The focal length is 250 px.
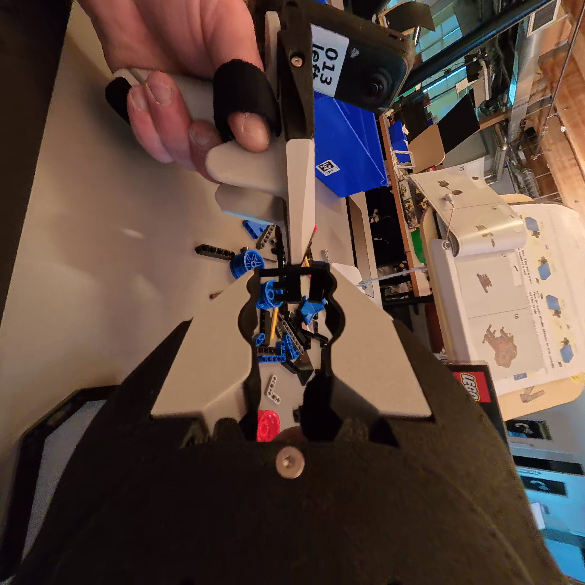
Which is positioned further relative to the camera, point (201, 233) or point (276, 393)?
point (276, 393)

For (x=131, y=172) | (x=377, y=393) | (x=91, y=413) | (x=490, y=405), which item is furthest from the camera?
(x=490, y=405)

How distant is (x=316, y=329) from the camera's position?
1.136 ft

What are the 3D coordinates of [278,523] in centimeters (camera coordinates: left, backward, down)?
(0.2, -4.2, 3.9)

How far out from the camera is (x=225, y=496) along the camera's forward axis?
45mm

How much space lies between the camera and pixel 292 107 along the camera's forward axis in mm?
128

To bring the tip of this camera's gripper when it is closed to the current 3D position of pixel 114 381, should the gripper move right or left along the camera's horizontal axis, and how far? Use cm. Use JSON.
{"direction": "left", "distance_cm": 11.0}

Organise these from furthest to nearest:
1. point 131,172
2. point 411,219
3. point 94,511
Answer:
point 411,219
point 131,172
point 94,511

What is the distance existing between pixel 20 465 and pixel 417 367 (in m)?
0.172

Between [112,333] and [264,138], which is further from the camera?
[112,333]

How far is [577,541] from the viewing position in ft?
14.892

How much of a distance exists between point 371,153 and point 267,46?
46.3 centimetres

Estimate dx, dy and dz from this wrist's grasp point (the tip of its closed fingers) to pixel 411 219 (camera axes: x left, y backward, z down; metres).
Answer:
(-0.905, -1.720, -0.544)

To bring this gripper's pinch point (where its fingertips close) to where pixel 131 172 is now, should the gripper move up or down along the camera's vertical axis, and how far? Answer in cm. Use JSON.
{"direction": "up", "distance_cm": 7.4}

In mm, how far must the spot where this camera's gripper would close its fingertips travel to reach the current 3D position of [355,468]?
116

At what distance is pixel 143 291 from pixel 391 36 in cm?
24.5

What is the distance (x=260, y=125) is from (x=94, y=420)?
140mm

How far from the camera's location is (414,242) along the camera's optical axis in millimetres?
1908

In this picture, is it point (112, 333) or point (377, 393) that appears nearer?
point (377, 393)

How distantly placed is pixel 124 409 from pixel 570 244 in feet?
2.164

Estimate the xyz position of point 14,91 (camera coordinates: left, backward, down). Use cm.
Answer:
(14.2, -12.5, -10.2)

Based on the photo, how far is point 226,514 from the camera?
43mm

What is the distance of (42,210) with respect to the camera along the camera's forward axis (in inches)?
5.43

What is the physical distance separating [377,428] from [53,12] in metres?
0.275

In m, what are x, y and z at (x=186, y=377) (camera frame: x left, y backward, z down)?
(0.030, -0.071, 0.024)

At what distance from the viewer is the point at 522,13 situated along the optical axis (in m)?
0.720

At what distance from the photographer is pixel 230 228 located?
257 mm
